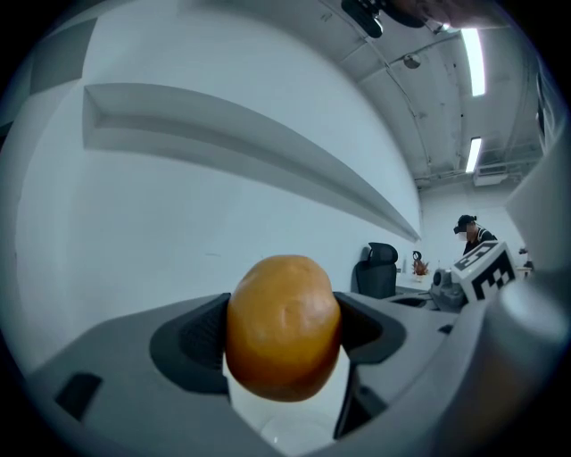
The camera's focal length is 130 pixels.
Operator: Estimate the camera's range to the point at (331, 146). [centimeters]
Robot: 52
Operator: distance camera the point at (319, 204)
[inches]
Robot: 27
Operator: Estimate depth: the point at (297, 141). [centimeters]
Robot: 46
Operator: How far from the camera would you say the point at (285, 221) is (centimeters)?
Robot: 56
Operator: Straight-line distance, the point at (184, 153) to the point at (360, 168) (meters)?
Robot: 0.83
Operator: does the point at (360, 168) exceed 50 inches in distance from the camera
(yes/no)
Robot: No
